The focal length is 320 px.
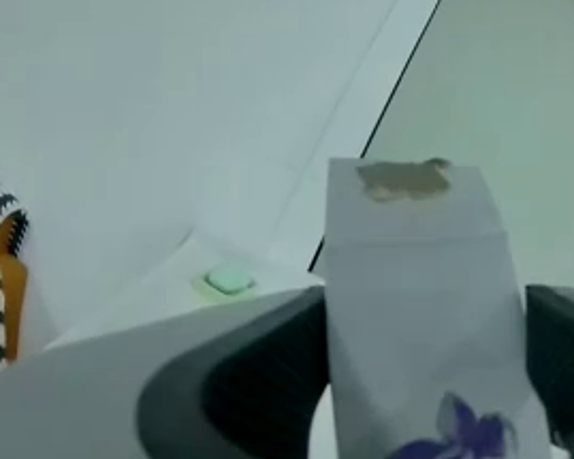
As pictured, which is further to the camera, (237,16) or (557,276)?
(557,276)

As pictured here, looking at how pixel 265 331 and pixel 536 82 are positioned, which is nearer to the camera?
pixel 265 331

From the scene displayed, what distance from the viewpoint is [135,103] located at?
68.7cm

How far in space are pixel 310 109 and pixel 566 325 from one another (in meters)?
0.666

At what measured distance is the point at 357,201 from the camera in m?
0.102

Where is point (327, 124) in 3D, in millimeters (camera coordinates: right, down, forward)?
(77, -217, 666)

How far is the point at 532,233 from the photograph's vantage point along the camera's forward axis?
0.865 meters

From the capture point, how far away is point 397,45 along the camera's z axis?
0.621m

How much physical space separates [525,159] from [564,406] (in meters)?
1.051

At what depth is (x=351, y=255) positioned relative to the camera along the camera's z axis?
0.319 ft

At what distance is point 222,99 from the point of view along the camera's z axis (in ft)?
2.204

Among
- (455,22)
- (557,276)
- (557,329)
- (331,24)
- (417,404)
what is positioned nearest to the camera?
(557,329)

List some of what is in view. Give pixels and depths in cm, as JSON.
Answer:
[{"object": "white paper pack", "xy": [419, 321], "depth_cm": 8.6}]

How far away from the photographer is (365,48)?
62.9cm

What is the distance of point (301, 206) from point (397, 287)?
613 millimetres

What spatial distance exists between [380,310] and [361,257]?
0.016 m

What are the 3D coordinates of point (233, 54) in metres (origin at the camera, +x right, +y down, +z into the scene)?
(-0.135, -0.355, 0.653)

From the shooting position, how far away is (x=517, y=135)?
802 mm
